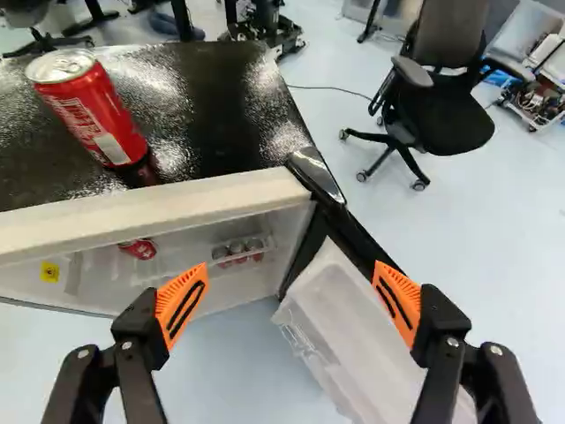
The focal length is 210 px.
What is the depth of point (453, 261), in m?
1.15
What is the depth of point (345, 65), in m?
2.09
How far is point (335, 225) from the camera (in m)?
0.26
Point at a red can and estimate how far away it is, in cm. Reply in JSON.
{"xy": [69, 79], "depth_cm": 16.6}
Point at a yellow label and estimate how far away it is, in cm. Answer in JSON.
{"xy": [49, 269], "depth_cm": 32.0}
